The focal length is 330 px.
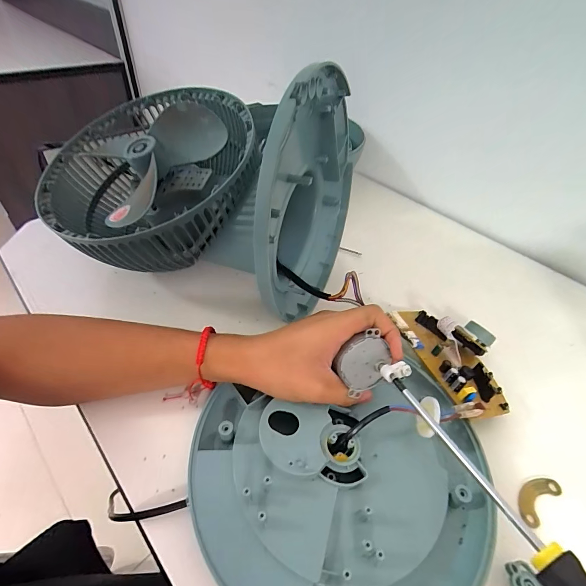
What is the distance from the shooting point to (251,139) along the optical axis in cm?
36.8

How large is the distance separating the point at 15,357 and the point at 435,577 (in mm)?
368

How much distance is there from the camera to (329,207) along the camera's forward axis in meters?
0.45

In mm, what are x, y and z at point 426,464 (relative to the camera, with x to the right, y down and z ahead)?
(113, 145, 280)

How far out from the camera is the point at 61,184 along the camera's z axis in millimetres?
395

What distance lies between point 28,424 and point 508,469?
1144 millimetres

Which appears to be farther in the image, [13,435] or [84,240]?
[13,435]

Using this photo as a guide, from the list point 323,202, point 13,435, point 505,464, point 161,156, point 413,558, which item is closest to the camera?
point 413,558

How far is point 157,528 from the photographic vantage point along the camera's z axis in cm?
25.4

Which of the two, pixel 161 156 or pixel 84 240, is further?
pixel 161 156

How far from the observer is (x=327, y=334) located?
27.5 centimetres

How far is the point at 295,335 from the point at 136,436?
0.17 meters

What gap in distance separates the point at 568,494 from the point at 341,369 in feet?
0.74

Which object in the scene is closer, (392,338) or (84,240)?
(392,338)

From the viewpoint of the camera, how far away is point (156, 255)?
1.144ft

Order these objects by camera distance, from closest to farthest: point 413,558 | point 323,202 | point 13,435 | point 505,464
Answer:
point 413,558
point 505,464
point 323,202
point 13,435

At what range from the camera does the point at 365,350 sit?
0.28 metres

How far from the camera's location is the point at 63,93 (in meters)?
0.95

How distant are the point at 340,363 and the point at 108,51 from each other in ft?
4.41

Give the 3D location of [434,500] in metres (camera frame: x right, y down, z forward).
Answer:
(0.112, 0.165, 0.263)

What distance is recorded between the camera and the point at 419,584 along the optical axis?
234 millimetres

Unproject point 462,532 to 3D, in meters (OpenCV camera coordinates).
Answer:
(0.131, 0.185, 0.256)

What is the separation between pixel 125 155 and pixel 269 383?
29.5 centimetres
